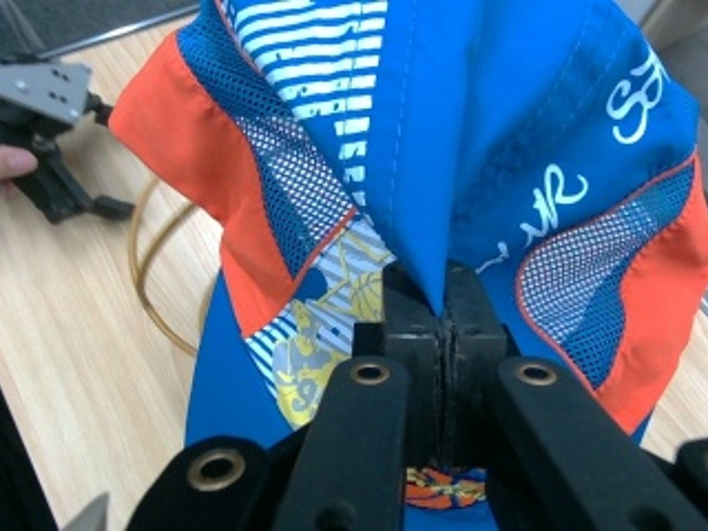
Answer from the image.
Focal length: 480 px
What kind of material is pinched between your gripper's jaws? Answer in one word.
Fabric
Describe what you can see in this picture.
Black gripper jaws pinch a blue fabric item with orange and mesh panels and printed designs above a light wood-grain table, with part of another mechanical device and someone's fingertip at the left.
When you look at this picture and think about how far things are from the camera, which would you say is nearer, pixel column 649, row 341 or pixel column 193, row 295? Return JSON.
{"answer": "pixel column 649, row 341"}
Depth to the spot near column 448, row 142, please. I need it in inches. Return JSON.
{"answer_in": 3.5}
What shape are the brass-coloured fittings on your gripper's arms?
They are round rings with a hole in the middle.
